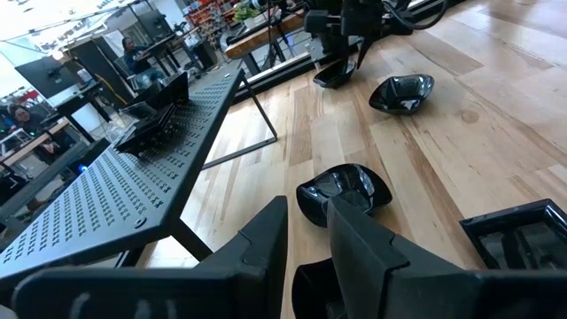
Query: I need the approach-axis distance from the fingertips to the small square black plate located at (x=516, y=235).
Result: ~8.1 cm
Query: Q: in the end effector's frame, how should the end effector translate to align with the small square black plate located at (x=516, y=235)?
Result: right 15.9 cm, down 6.5 cm
